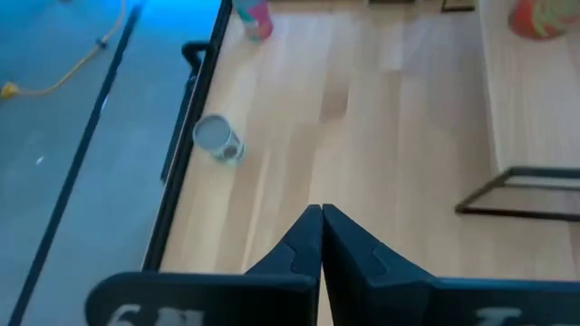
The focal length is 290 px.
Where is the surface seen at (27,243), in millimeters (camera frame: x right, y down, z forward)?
(-1471, 427, 1610)

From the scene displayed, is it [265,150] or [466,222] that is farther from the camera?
[265,150]

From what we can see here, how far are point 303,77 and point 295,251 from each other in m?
0.56

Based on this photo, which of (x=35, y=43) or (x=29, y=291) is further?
(x=35, y=43)

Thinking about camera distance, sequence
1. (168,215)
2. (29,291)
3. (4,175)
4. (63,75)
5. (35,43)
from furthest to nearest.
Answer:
(35,43) > (63,75) > (4,175) > (29,291) > (168,215)

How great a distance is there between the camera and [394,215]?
0.47m

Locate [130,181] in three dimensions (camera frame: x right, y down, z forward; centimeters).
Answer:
(-90.3, 8.5, 161.9)

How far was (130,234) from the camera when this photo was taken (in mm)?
1505

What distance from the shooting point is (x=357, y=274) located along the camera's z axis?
0.06 meters

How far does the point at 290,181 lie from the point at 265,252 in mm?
127

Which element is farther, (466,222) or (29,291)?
(29,291)

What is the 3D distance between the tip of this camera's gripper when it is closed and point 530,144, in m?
0.33

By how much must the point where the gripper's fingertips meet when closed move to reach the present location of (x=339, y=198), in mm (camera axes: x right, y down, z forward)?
(68, 35, 382)

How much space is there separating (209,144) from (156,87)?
159.8 cm

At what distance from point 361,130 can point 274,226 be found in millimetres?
228

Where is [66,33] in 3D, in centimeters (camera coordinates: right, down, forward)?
(-172.8, -101.3, 221.7)

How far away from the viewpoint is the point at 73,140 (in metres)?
1.81

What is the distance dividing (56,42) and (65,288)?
72.42 inches

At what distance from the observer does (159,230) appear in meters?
0.52

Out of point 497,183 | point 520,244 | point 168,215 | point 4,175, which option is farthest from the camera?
point 4,175

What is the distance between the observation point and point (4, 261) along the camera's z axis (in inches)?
62.85

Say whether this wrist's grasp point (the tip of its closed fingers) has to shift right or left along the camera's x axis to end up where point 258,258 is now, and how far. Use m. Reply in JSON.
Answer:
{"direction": "left", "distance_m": 0.066}

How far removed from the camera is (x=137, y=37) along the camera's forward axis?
2046 mm

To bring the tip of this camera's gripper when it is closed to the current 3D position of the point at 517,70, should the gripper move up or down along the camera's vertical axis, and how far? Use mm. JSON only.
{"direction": "up", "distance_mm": 137}

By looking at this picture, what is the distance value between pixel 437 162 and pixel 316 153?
0.660 feet

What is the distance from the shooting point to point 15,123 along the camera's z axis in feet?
6.44

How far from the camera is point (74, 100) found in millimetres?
1937
